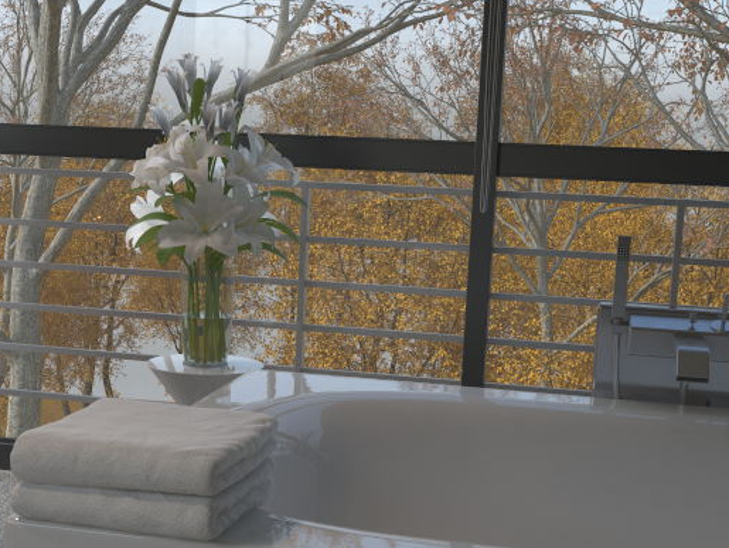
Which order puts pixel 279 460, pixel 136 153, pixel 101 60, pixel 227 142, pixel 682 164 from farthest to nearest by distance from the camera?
pixel 101 60 → pixel 136 153 → pixel 682 164 → pixel 227 142 → pixel 279 460

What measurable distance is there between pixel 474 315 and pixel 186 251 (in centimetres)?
92

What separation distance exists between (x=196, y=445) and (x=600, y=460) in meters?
1.25

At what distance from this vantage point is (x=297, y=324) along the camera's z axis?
7.34 m

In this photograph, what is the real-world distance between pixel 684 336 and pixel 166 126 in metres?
1.38

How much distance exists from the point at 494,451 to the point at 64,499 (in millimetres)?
1257

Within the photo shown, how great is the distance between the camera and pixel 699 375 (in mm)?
2675

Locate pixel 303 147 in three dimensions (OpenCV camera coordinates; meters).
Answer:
(-0.18, -0.36, 3.61)

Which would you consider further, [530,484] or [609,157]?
[609,157]

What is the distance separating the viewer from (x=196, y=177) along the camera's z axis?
3.00m

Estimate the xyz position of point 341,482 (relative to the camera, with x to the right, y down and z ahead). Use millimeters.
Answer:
(-49, 452, 2706)

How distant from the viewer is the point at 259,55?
5655 mm

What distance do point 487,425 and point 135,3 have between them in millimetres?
14375

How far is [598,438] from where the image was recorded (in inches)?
109

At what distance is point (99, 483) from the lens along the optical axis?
1745 mm

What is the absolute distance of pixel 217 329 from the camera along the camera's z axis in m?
3.19

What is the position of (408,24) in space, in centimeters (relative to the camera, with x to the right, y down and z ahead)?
(55, -317, 1622)

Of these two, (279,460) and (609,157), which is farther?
(609,157)

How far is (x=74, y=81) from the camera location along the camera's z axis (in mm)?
16935

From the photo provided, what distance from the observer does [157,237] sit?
304 cm

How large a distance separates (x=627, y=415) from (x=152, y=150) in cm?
132

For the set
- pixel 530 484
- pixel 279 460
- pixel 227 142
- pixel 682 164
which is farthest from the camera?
pixel 682 164

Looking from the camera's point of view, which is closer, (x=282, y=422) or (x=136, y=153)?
(x=282, y=422)
